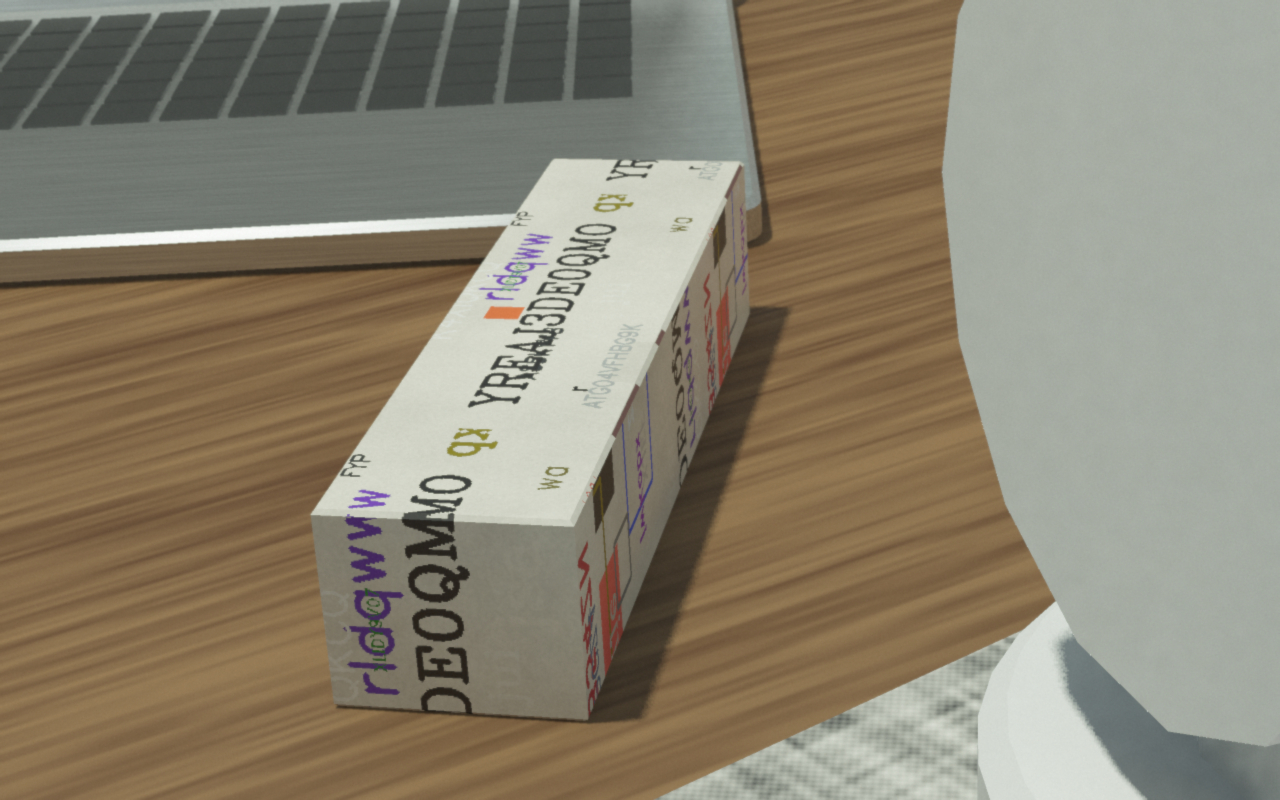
The box located at <537, 447> appears at a camera distance of 0.408 m.
The point at <298, 799> appears at a camera distance of 0.383 m.
The point at <534, 439> appears at a camera distance of 0.411 m.
The point at <311, 361> appears at a camera distance of 0.541 m.
